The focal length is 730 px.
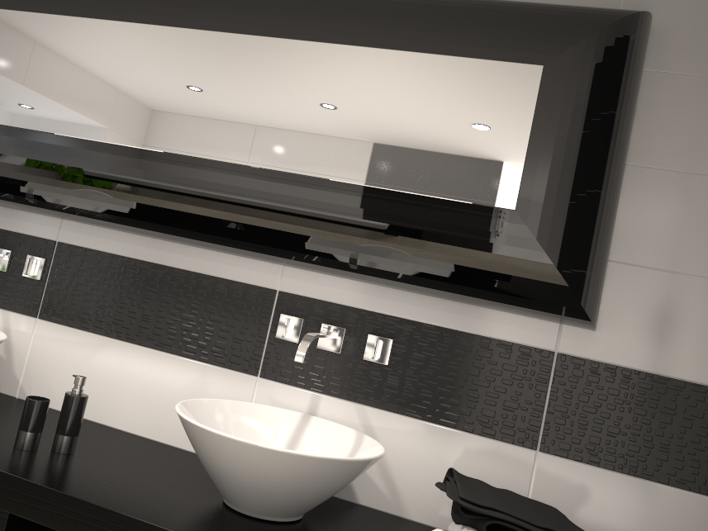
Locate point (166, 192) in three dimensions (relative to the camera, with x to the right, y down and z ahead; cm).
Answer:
(-57, -22, 219)

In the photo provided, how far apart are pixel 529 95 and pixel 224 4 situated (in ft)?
3.20

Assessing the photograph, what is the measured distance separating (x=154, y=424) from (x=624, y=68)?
1.77 meters

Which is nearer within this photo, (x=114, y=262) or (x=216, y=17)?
(x=216, y=17)

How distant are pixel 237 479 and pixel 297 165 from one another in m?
0.86

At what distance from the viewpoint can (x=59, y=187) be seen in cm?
232

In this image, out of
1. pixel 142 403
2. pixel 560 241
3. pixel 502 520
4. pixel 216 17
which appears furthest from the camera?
pixel 142 403

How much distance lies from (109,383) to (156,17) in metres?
1.20

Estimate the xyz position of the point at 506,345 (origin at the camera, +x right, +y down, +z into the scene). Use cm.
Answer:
(43, 23, 212)

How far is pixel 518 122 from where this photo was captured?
1.92m

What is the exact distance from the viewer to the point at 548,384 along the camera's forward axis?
2087 millimetres

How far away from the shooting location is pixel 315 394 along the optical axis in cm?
225

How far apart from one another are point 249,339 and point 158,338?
324 millimetres

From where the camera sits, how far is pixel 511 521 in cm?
165

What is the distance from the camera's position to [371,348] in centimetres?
221

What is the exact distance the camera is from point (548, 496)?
206 cm

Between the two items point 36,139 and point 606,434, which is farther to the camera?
point 36,139

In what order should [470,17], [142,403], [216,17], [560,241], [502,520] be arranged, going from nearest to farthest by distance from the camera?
[502,520] → [560,241] → [470,17] → [216,17] → [142,403]

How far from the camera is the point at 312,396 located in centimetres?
226

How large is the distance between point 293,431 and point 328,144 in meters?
0.84

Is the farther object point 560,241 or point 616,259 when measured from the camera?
point 616,259

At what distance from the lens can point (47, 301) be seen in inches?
100

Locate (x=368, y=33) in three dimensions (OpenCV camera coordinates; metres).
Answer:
(0.04, -0.66, 2.06)
